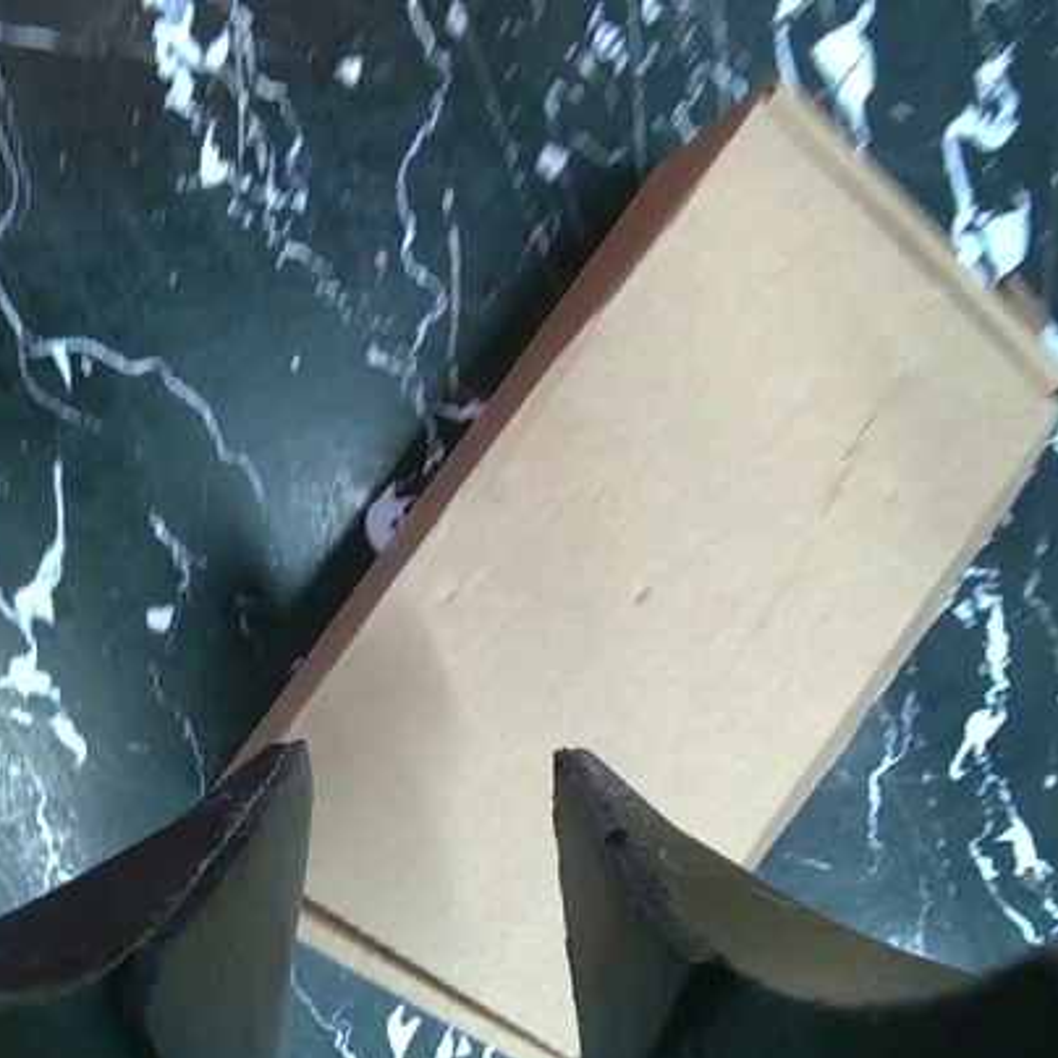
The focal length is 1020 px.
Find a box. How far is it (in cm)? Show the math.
Location: (731, 483)
Opposite edges: (376, 981), (922, 215)
Span in the image = √((922 - 376)² + (981 - 215)²) = 941 px
True span ≈ 18.3 cm
Distance from the camera = focal length × true span / span in the image = 1020 × 18.3 / 941 = 19.8 cm
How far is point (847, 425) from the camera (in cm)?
20.1
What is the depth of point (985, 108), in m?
0.255
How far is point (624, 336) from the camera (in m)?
0.189
